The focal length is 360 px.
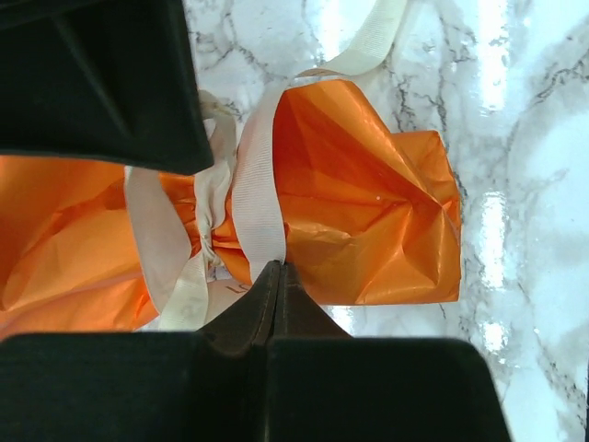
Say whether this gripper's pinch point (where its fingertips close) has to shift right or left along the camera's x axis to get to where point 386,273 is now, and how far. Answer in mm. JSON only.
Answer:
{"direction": "right", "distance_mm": 44}

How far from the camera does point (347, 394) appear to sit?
1.21 inches

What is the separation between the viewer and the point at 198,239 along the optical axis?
17.0 cm

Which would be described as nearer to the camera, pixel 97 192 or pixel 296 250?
pixel 296 250

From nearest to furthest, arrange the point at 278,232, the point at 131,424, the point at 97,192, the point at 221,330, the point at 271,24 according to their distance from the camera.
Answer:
the point at 131,424 < the point at 221,330 < the point at 278,232 < the point at 97,192 < the point at 271,24

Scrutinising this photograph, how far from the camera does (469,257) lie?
20.4cm

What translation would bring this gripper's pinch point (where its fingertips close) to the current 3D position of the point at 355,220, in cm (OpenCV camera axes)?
(3.1, -2.1, 0.3)

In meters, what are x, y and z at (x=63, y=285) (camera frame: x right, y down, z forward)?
(-0.112, 0.029, 0.171)

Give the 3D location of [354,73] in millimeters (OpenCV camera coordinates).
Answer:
(33, -88, 206)

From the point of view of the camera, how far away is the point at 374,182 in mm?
150

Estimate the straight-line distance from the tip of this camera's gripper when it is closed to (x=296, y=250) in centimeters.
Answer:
1.0

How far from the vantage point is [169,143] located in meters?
0.12

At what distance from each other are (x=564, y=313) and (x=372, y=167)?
0.15 meters

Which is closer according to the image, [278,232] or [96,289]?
[278,232]

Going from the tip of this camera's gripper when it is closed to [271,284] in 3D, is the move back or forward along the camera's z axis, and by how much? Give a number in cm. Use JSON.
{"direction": "back", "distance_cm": 3.3}

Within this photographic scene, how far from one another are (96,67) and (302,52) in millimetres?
155

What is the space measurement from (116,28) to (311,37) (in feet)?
0.52

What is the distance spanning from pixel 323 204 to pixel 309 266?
0.088ft

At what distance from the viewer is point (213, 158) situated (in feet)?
0.45

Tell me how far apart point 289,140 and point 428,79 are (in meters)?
0.10

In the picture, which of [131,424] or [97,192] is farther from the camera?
[97,192]

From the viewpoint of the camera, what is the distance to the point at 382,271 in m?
0.15

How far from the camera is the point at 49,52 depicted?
79 millimetres

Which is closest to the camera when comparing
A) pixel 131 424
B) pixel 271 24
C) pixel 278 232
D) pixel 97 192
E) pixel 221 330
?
pixel 131 424

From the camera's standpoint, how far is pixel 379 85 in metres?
0.21

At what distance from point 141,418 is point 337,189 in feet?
0.43

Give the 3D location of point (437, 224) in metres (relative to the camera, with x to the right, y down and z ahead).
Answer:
(0.055, 0.000, 0.141)
